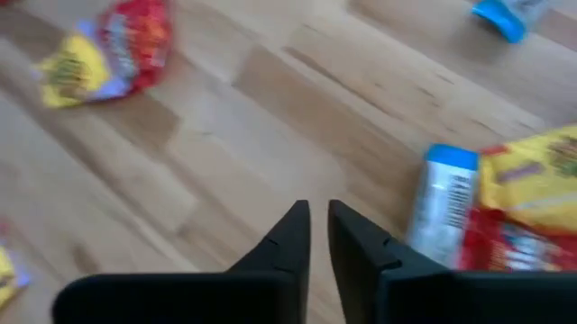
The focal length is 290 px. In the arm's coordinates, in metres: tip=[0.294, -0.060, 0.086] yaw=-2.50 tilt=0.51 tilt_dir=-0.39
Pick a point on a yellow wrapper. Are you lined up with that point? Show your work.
Yellow wrapper: pixel (527, 166)
Spot straight below the gripper: (348, 199)
Offset right in the picture ≈ 0.107 m
Offset up in the picture ≈ 0.021 m
Picture right, in the arm's axes = (cos(yaw), sin(yaw)) = (cos(-2.50), sin(-2.50)) = (-0.801, -0.598)
Picture up, in the arm's axes = (-sin(yaw), cos(yaw)) = (0.598, -0.801)
Move = offset right × picture right + offset up × picture up = 0.107 × (-0.801, -0.598) + 0.021 × (0.598, -0.801) = (-0.073, -0.081) m
Goal = tip + move = (0.294, -0.060) + (-0.073, -0.081) = (0.221, -0.141) m
Length of the move = √((-0.073)² + (-0.081)²) = 0.109 m
Lined up (within 0.02 m)? 0.109 ≥ 0.02, so no
